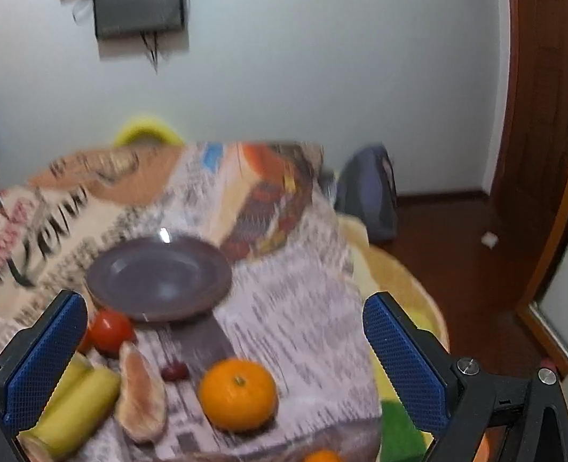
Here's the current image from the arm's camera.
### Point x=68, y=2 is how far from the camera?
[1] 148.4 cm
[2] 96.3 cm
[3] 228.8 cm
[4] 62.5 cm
[2] 96.3 cm

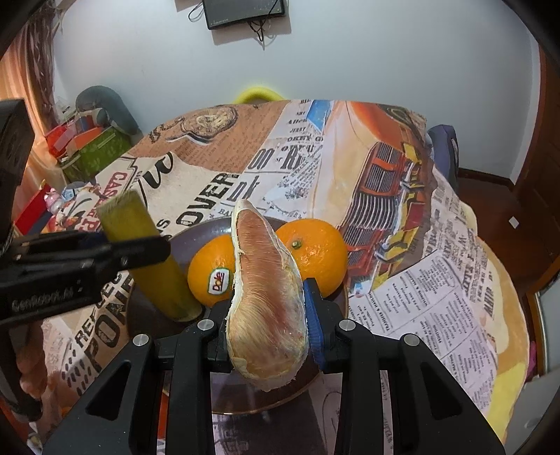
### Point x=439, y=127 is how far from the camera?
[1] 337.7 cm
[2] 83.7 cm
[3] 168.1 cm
[2] 83.7 cm

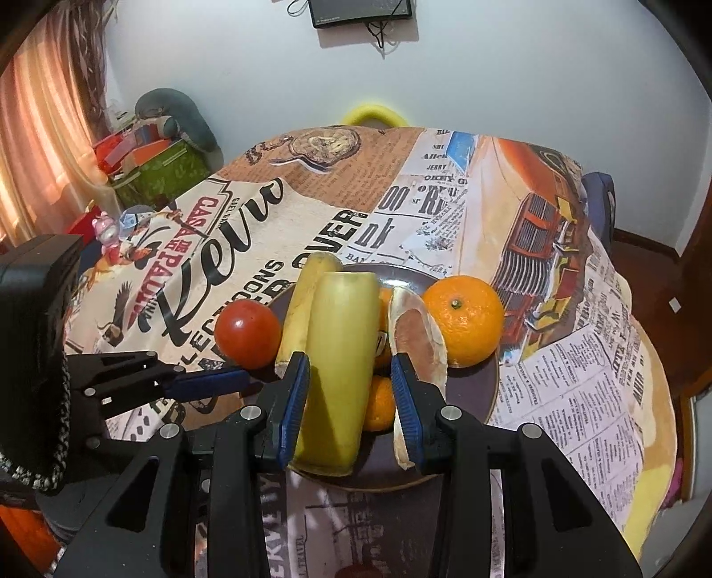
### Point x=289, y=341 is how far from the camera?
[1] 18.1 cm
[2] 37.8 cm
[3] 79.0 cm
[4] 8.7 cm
[1] 18.1 cm

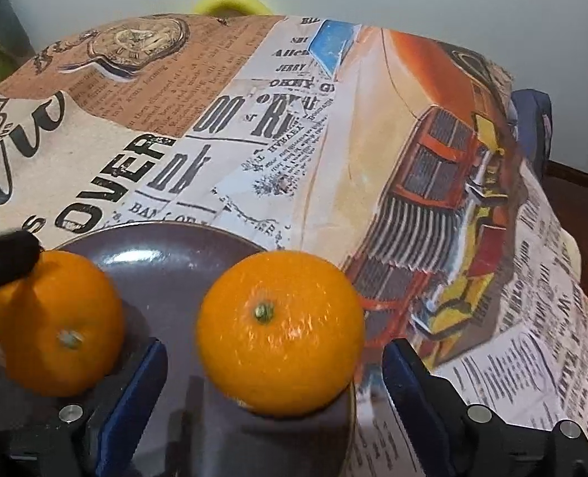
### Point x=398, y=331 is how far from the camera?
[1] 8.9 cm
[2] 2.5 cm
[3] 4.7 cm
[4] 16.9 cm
[4] 16.9 cm

